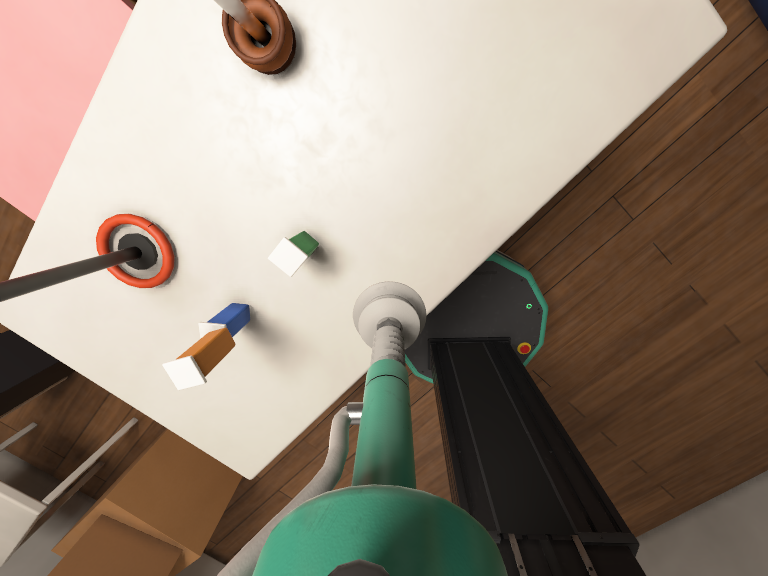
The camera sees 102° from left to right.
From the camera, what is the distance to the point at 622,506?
5.589ft

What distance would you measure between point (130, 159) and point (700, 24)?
0.863 metres

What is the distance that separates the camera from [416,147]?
48.7cm

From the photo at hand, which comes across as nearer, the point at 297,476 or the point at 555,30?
the point at 555,30

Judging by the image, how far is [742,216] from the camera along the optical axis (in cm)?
116.8

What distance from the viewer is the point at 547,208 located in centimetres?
119.3

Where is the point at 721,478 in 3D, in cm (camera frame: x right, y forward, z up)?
(174.1, 160.2, -98.3)

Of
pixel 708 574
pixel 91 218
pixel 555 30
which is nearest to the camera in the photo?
pixel 555 30

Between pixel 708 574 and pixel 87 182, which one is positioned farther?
pixel 708 574

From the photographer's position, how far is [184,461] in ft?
4.752

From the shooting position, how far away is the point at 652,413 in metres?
1.488

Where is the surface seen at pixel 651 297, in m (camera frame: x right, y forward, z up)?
(1.113, 1.292, -0.040)

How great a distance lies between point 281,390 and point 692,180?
1551 mm

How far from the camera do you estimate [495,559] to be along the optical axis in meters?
0.057

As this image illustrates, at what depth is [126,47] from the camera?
460 millimetres

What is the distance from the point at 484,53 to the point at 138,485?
1.813 metres

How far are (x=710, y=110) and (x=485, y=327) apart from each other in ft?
3.475

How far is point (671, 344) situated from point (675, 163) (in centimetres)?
76.6

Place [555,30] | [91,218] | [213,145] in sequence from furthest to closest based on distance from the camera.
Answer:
[91,218] > [213,145] > [555,30]

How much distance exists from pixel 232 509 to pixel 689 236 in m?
2.680

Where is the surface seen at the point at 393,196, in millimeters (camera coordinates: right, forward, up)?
(16, 514, 151)

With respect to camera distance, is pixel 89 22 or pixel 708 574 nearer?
pixel 89 22

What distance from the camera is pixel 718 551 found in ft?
4.983
